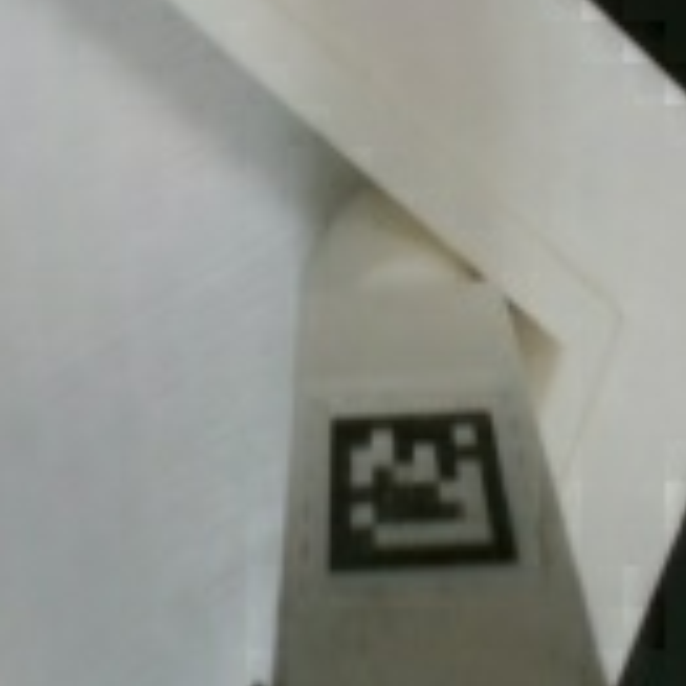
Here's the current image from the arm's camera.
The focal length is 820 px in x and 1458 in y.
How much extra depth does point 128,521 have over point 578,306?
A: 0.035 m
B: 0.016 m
A
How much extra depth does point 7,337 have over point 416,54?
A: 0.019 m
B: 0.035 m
B
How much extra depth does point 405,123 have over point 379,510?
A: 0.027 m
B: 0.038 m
B
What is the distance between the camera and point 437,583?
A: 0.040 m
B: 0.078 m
B
